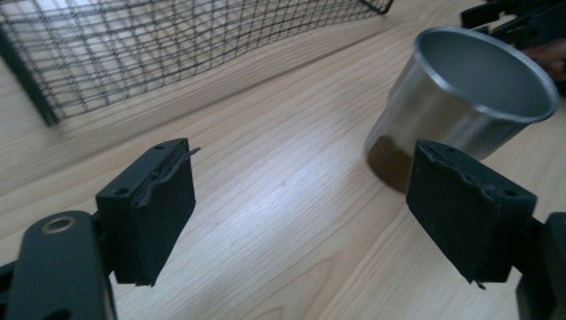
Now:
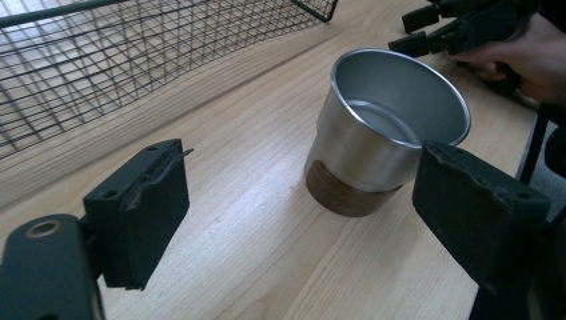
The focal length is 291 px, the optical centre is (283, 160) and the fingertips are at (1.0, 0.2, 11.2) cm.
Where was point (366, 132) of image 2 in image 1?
[449, 100]
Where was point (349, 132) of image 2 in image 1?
[429, 102]
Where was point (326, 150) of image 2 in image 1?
[397, 123]
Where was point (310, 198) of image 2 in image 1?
[371, 174]
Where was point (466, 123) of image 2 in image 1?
[551, 102]
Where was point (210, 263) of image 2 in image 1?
[277, 222]
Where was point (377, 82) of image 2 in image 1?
[455, 60]
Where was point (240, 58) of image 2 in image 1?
[301, 41]
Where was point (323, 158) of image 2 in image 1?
[392, 132]
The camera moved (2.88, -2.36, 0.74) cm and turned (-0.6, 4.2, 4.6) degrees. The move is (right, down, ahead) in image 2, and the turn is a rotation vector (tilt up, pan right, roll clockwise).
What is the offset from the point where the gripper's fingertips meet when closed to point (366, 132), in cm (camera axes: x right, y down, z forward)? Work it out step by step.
In image 1: (449, 100)
Lens distortion: small
Corrected for the turn = (449, 100) rotated by (0.6, -4.2, -4.6) degrees = (417, 87)
Shift in x = 417 - 366 = 51 px
Pixels from centre = 417 - 283 = 134 px
Depth = (focal length · move right - pixels from centre · move ahead) / shift = (291 · 2.88 - 134 · 0.74) / 51 = (838.08 - 99.16) / 51 = 738.92 / 51 = 14.5 cm
Right of the camera = (x - centre x) · depth / focal length = (366 - 283) · 14.5 / 291 = 4.1 cm
Down from the camera = (y - centre y) · depth / focal length = (132 - 160) · 14.5 / 291 = -1.4 cm
Offset = (right, down, depth) - fingertips = (4.1, -1.4, 14.5) - (1.0, 0.2, 11.2) = (3.1, -1.6, 3.3) cm
Would closing now pinch that exact spot? no
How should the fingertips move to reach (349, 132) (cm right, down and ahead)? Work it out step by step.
In image 1: (429, 102)
Lens distortion: small
Corrected for the turn = (429, 102) rotated by (0.6, -4.2, -4.6) degrees = (399, 90)
Shift in x = 399 - 349 = 50 px
Pixels from centre = 399 - 283 = 116 px
Depth = (focal length · move right - pixels from centre · move ahead) / shift = (291 · 2.88 - 116 · 0.74) / 50 = (838.08 - 85.84) / 50 = 752.24 / 50 = 15.0 cm
Right of the camera = (x - centre x) · depth / focal length = (349 - 283) · 15.0 / 291 = 3.4 cm
Down from the camera = (y - centre y) · depth / focal length = (132 - 160) · 15.0 / 291 = -1.4 cm
Offset = (right, down, depth) - fingertips = (3.4, -1.4, 15.0) - (1.0, 0.2, 11.2) = (2.4, -1.6, 3.8) cm
Would closing now pinch that exact spot? no
